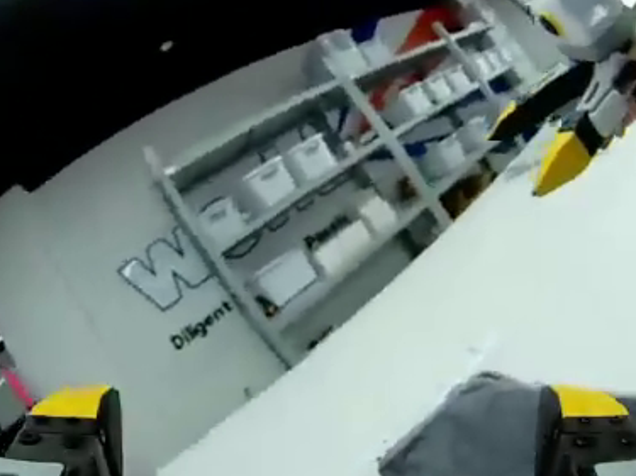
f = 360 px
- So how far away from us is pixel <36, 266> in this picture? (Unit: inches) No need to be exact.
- Approximately 82 inches.
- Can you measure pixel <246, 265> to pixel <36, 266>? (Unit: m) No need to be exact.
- Approximately 1.69 metres.
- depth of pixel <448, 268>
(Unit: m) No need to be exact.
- Approximately 0.94 metres.
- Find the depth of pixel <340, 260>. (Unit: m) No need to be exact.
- Approximately 2.60 metres.
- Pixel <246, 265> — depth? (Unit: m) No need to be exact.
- Approximately 2.76 metres.
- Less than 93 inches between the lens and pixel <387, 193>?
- No.
